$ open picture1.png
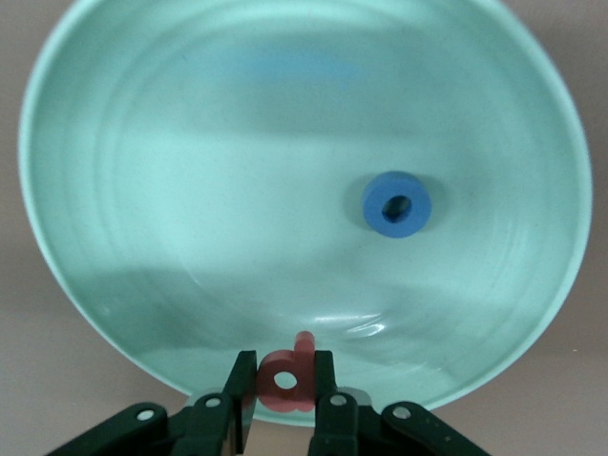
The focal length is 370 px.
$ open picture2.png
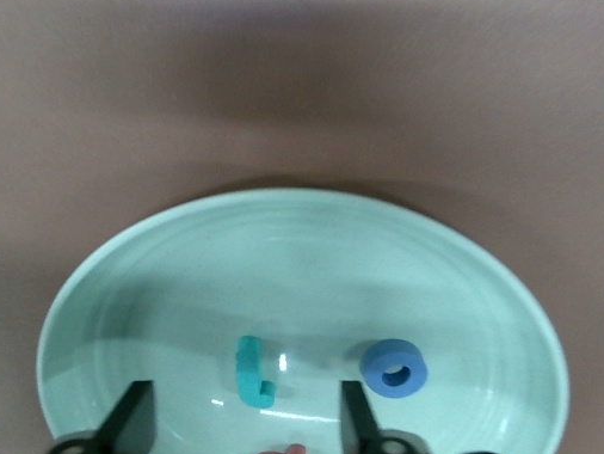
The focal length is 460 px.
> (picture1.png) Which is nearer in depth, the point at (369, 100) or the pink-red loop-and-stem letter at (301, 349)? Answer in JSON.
{"value": "point at (369, 100)"}
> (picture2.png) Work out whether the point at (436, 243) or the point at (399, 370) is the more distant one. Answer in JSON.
{"value": "point at (399, 370)"}
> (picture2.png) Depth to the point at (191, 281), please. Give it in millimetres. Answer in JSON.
{"value_mm": 168}
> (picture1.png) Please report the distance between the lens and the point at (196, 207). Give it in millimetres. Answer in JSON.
{"value_mm": 149}
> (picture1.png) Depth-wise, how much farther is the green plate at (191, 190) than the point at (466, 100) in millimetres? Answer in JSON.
{"value_mm": 33}
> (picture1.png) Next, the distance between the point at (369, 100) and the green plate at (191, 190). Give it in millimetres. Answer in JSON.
{"value_mm": 75}
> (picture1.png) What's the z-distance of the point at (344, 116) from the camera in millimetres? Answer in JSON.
{"value_mm": 125}
